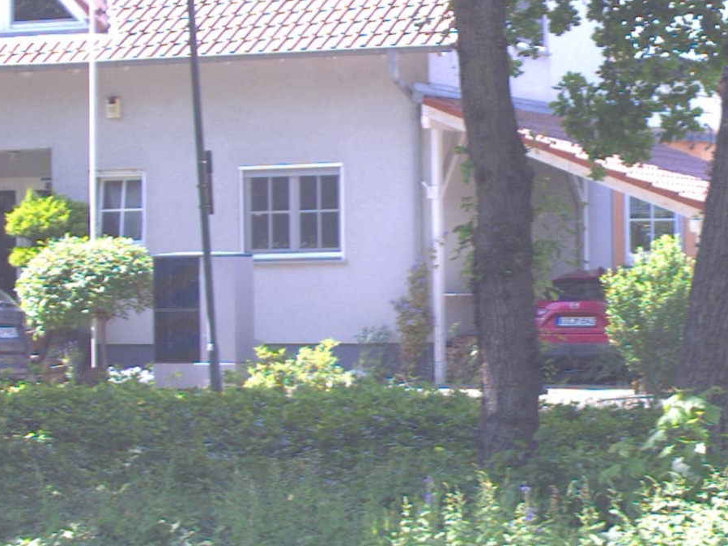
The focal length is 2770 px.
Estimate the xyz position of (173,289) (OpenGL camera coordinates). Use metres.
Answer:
(-2.32, -0.20, -34.02)

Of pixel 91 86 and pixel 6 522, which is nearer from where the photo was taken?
pixel 6 522

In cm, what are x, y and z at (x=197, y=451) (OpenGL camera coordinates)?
(-110, -117, -1840)

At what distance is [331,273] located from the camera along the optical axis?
35.5m

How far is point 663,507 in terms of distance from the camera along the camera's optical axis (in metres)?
13.1

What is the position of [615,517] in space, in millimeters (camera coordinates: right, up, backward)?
(1065, -1027, -11696)

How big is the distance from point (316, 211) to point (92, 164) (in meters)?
3.32

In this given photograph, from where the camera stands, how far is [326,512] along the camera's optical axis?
14.2m

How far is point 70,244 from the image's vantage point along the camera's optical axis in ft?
120

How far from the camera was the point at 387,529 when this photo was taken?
12.6 meters

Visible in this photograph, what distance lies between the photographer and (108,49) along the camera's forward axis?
36321 mm

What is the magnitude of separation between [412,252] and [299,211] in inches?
68.9

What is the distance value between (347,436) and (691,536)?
7.86 meters

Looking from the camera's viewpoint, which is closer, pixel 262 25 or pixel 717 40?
pixel 717 40

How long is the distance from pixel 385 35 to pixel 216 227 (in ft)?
11.7

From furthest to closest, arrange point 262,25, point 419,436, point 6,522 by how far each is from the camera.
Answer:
point 262,25 → point 419,436 → point 6,522

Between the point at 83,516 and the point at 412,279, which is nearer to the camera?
the point at 83,516

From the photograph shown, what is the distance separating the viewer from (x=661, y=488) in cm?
1310

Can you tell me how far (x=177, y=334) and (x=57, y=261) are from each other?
316 cm

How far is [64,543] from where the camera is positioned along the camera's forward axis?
44.8ft

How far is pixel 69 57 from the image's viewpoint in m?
36.3

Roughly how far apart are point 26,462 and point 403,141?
56.7ft

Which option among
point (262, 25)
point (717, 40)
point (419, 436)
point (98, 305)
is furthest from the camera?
point (262, 25)
